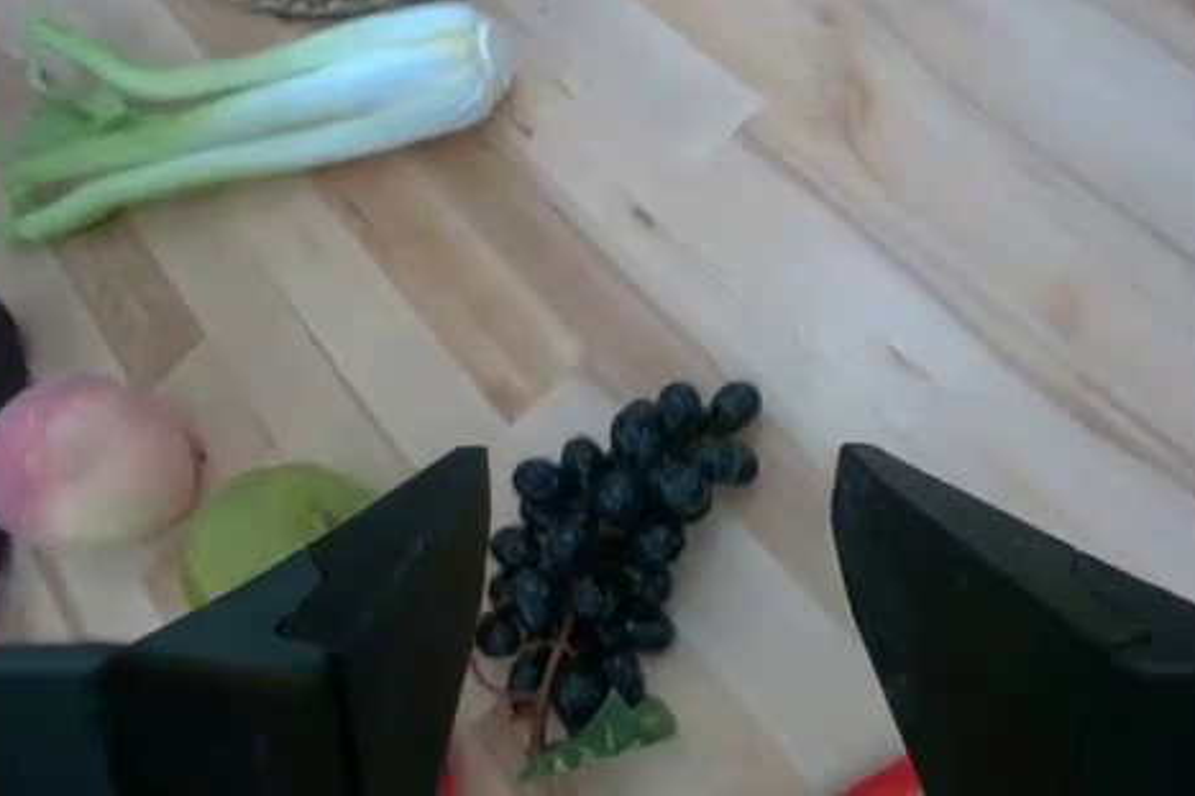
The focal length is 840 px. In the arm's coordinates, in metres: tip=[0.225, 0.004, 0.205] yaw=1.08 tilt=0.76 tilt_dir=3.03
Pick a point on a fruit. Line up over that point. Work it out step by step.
Fruit: at (280, 505)
Spot straight below the gripper: (820, 572)
Gap right in the image ≈ -0.185 m
Gap up in the image ≈ 0.022 m
Image right, in the arm's axes = (cos(yaw), sin(yaw)) = (cos(1.08), sin(1.08)) = (0.471, 0.882)
Image up, in the arm's axes = (-sin(yaw), cos(yaw)) = (-0.882, 0.471)
Move = gap right × image right + gap up × image up = -0.185 × (0.471, 0.882) + 0.022 × (-0.882, 0.471) = (-0.107, -0.153) m
Goal = tip + move = (0.225, 0.004) + (-0.107, -0.153) = (0.118, -0.149) m
Length of the move = √((-0.107)² + (-0.153)²) = 0.187 m
Lined up before the move (within 0.02 m)? 0.187 ≥ 0.02, so no
